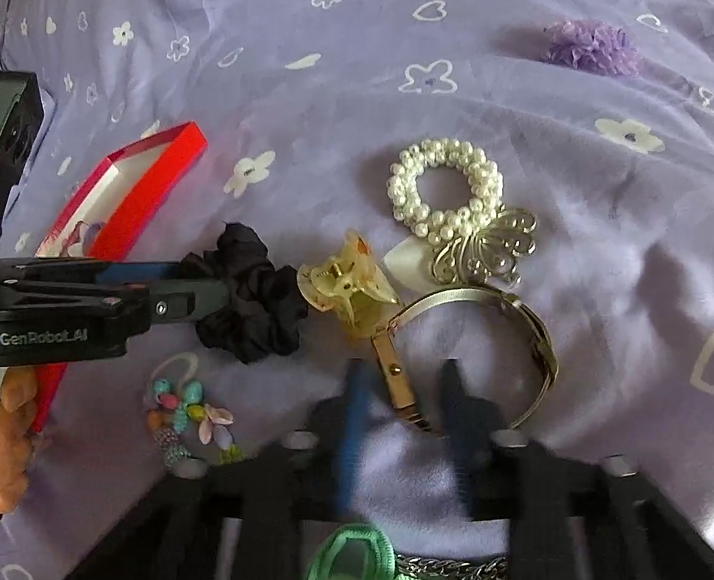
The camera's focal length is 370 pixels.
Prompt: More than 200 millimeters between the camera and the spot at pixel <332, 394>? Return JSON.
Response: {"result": false}

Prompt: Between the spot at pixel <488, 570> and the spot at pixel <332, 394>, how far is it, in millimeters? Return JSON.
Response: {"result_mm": 85}

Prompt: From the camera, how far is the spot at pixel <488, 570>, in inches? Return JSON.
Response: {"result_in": 3.2}

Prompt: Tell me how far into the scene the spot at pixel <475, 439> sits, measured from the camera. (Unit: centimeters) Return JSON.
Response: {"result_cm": 8.2}

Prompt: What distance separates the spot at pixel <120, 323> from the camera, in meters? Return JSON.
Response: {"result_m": 0.111}

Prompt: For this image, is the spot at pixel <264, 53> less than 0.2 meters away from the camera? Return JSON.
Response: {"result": false}

